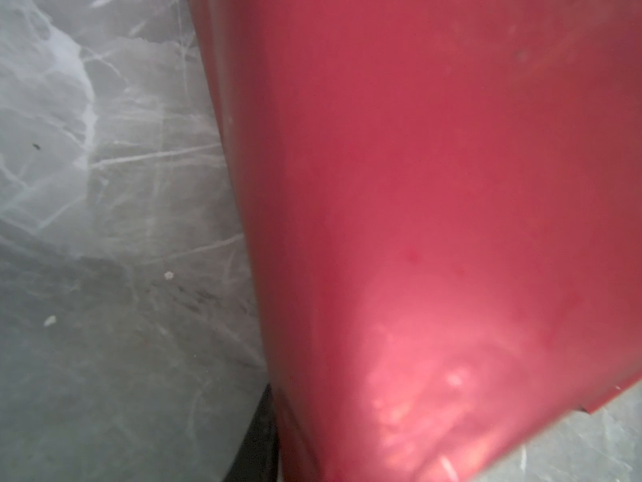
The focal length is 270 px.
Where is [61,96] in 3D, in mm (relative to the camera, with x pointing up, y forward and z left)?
(51, 94, 98)

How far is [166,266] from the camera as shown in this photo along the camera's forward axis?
0.325 feet

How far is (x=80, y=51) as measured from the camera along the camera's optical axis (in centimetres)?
9.8

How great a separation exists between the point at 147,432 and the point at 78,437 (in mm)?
21

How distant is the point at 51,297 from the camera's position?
0.281 feet

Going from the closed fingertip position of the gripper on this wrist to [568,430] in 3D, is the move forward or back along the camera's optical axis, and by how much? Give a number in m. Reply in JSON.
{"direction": "forward", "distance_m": 0.063}

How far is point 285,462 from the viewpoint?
0.069m

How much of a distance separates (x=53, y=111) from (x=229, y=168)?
2.60 inches

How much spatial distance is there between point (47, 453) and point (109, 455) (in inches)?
0.73

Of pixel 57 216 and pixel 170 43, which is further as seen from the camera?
pixel 170 43

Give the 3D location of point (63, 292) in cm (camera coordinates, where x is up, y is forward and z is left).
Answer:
(-1.7, 8.7, 9.1)

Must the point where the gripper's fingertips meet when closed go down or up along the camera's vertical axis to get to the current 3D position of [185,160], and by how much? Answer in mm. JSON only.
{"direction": "up", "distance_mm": 82}

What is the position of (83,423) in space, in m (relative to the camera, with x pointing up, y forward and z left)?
(-0.058, 0.084, 0.081)

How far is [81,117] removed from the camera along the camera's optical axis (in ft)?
0.313

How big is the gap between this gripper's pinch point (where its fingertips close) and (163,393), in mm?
49

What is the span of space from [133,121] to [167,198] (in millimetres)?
32

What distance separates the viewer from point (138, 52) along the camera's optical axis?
0.105m

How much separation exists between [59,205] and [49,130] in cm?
2.7

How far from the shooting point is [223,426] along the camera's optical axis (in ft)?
0.324

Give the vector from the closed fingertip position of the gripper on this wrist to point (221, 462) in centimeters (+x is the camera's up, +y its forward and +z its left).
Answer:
(-2.6, 0.4, 2.8)

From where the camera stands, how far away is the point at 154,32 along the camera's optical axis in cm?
10.8

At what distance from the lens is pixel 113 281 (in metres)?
0.093

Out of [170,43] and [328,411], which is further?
[170,43]

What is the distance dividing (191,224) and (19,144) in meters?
0.064
